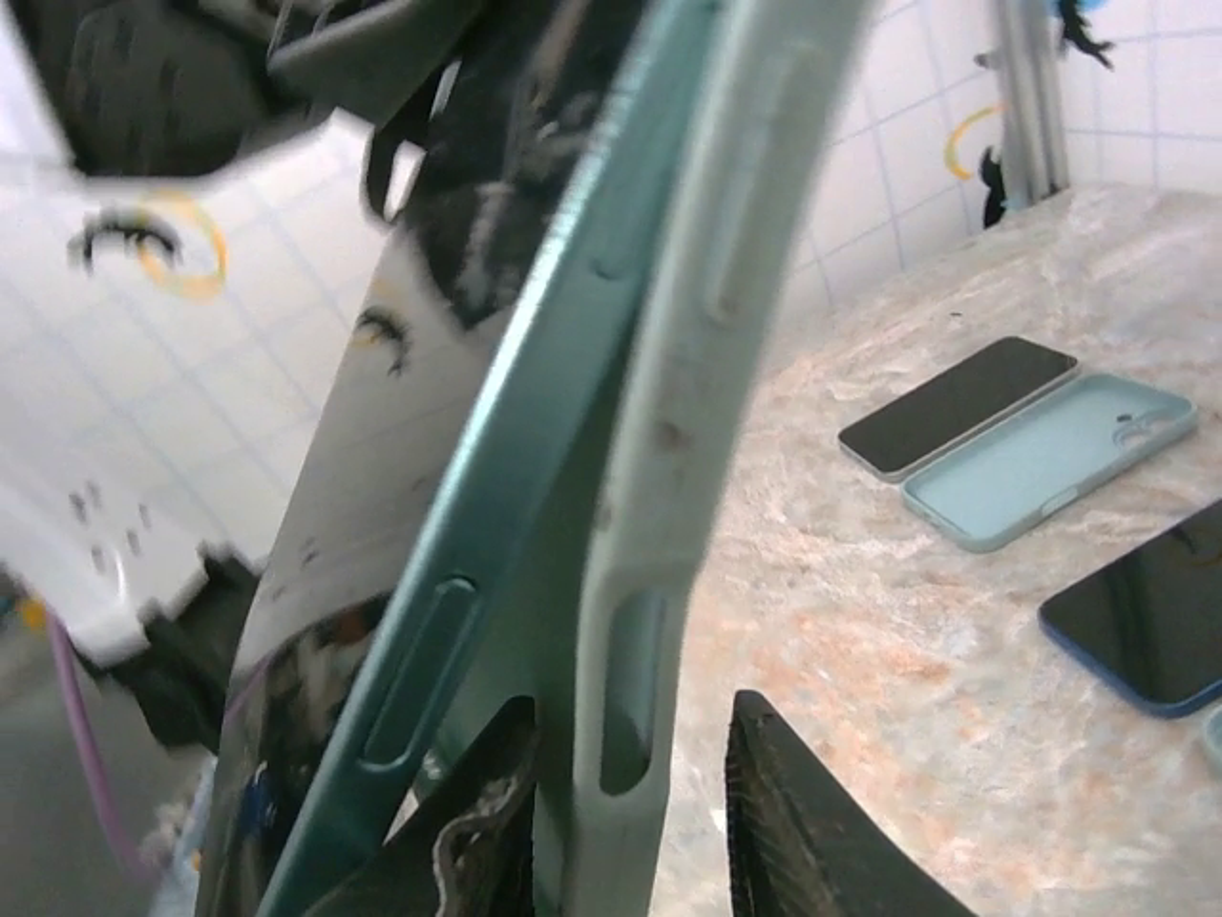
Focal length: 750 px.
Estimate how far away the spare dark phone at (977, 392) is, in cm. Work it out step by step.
True size ≈ 14.6 cm
Endpoints: (861, 460), (1051, 350)
Size in the image = √((1051 - 861)² + (460 - 350)²) = 220 px
Distance from the camera = focal length · true size / size in the image = 750 · 14.6 / 220 = 49.8 cm
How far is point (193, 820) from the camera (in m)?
0.480
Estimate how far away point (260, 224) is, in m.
0.622
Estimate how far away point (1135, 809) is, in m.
0.267
